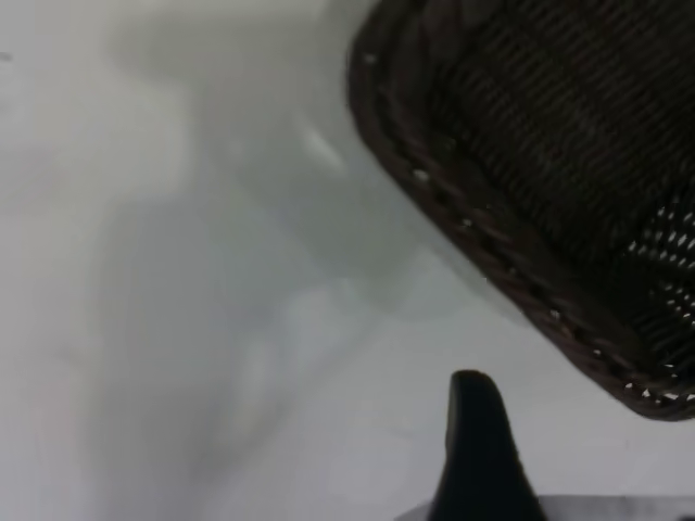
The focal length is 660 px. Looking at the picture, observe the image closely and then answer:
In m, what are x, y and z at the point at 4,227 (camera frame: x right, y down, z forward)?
(-0.157, -0.018, 0.302)

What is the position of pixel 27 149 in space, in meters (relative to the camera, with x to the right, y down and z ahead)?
(-0.144, -0.053, 0.296)

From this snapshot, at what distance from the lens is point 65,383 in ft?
1.055

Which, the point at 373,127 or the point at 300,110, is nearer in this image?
the point at 373,127

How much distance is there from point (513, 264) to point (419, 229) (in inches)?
3.85

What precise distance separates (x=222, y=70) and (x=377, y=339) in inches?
5.95

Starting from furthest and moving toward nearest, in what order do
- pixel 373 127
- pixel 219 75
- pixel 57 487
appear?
pixel 57 487, pixel 219 75, pixel 373 127

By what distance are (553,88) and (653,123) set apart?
5.5 cm

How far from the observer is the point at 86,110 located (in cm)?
29.7

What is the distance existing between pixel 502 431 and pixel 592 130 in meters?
0.254

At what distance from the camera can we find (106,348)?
0.321 metres

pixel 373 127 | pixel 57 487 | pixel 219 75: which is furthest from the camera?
pixel 57 487

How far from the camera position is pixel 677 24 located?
32.0cm

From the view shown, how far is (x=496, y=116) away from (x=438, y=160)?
0.316ft

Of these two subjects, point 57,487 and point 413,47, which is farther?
point 57,487

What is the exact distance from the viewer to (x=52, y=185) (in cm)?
30.1

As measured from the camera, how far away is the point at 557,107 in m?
0.316

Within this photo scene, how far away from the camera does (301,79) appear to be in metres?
0.309

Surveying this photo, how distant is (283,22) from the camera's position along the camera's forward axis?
11.94 inches

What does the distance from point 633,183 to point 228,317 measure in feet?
0.689

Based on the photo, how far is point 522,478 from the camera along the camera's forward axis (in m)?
0.089

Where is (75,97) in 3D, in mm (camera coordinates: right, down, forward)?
(-123, -75, 295)
